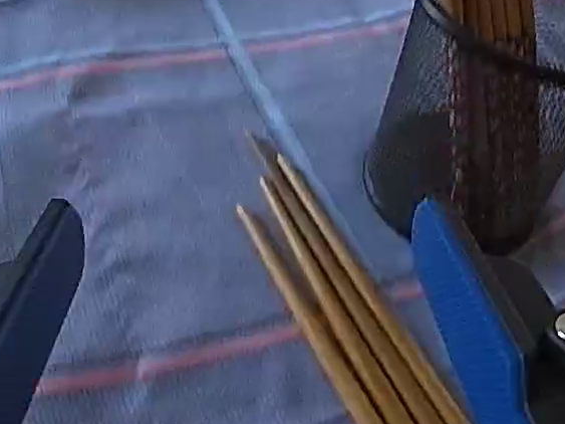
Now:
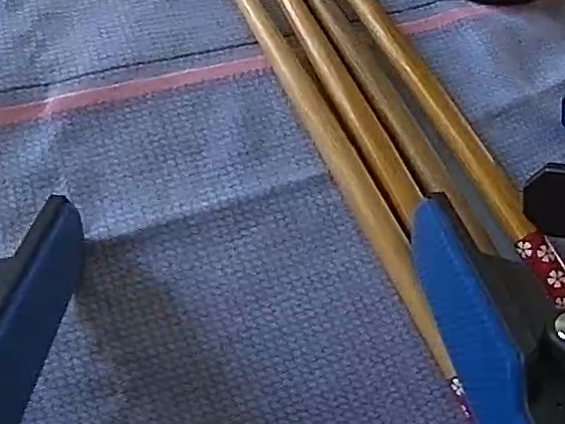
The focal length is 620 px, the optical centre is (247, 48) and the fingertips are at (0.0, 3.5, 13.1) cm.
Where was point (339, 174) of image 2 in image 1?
[355, 413]
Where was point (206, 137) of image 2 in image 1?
[259, 390]
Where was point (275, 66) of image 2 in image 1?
[307, 334]
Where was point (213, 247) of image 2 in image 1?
out of view
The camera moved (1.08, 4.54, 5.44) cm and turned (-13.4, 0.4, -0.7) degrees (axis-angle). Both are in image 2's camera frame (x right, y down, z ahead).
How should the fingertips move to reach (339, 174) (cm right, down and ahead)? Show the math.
In image 1: (355, 413)
Lens distortion: too large to triangulate
Depth by eye ≈ 13.8 cm
Right of the camera = (x − centre x) × depth / focal length = (339 − 247) × 13.8 / 620 = 2.0 cm
Down from the camera = (y − centre y) × depth / focal length = (174 − 48) × 13.8 / 620 = 2.8 cm
Offset = (right, down, depth) − fingertips = (2.0, 2.8, 13.8) − (0.0, 3.5, 13.1) = (2.0, -0.7, 0.7) cm
Between the fingers? maybe
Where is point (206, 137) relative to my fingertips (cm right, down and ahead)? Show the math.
In image 1: (259, 390)
Lens distortion: too large to triangulate
Depth by eye ≈ 14.3 cm
Right of the camera = (x − centre x) × depth / focal length = (206 − 247) × 14.3 / 620 = -0.9 cm
Down from the camera = (y − centre y) × depth / focal length = (137 − 48) × 14.3 / 620 = 2.1 cm
Offset = (right, down, depth) − fingertips = (-0.9, 2.1, 14.3) − (0.0, 3.5, 13.1) = (-0.9, -1.4, 1.2) cm
Between the fingers? no
